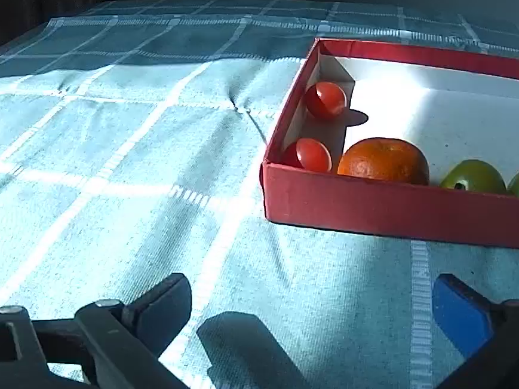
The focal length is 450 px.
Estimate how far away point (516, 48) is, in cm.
49.3
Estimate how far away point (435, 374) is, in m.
0.15
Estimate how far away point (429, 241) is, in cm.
21.0
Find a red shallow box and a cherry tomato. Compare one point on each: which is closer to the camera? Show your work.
Red shallow box: at (512, 115), depth ~ 32.4 cm
Cherry tomato: at (326, 101), depth ~ 29.0 cm
Depths: 29.0 < 32.4
Closer: cherry tomato
